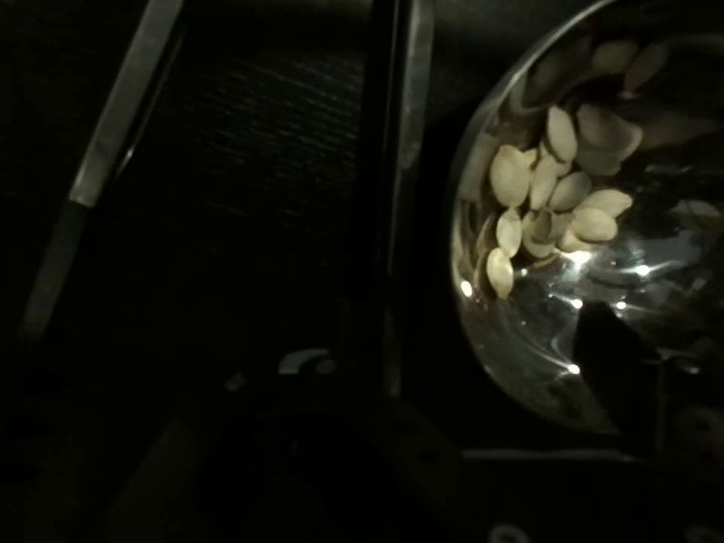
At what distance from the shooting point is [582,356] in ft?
0.533

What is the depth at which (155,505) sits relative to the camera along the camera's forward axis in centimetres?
8.2

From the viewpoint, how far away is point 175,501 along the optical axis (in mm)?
83

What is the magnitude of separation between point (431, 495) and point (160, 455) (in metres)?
0.047

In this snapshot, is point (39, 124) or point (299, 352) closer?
point (39, 124)

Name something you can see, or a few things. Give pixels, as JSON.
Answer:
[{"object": "silver bowl", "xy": [693, 248]}]

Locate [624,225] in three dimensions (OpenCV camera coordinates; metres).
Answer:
(0.095, -0.016, 0.199)

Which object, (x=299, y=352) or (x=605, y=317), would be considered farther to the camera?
(x=299, y=352)

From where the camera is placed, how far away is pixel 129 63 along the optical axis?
0.569 ft

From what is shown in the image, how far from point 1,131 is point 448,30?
14.8cm

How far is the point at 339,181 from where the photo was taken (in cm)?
19.6

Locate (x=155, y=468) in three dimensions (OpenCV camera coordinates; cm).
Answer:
(-3.3, 3.2, 9.0)

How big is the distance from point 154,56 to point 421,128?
0.089 meters

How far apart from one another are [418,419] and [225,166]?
0.410ft

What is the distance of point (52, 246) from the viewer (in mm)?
186

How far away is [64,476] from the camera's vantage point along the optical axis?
0.207 meters

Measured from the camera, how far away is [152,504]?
8.2cm

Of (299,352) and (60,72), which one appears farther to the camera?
(299,352)
